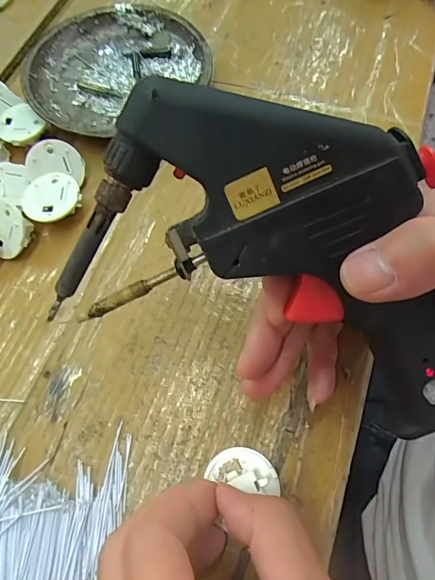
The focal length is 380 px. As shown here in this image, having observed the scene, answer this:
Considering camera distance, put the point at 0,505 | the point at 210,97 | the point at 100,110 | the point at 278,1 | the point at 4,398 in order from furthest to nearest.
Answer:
the point at 278,1
the point at 100,110
the point at 4,398
the point at 0,505
the point at 210,97

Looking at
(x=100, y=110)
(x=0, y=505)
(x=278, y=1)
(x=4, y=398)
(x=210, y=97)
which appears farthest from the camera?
(x=278, y=1)

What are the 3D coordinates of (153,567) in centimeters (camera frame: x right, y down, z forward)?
(-2.1, 9.1, 12.6)

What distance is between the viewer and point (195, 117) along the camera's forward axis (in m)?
0.127

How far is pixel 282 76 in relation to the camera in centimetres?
30.4

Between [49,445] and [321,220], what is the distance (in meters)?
0.188

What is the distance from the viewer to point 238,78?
0.304m

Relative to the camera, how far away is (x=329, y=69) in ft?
0.993

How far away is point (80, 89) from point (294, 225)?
10.27 inches

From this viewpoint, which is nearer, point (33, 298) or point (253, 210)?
point (253, 210)

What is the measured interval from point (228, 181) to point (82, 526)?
0.182 meters

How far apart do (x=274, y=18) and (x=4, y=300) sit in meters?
0.325

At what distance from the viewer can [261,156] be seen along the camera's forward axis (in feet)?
0.434

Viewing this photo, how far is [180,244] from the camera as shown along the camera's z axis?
0.485ft

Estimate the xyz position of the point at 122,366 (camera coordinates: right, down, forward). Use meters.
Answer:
(-0.057, 0.045, 0.227)

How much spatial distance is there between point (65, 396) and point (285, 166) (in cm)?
17.9

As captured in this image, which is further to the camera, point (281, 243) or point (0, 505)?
point (0, 505)

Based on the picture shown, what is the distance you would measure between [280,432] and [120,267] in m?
0.141

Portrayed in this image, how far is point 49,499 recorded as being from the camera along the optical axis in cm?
19.6

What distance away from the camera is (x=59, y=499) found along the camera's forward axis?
0.647 feet

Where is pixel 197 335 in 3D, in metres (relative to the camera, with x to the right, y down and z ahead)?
(-0.012, 0.028, 0.229)

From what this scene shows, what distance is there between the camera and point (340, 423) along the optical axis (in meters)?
0.207

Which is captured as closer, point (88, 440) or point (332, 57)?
point (88, 440)
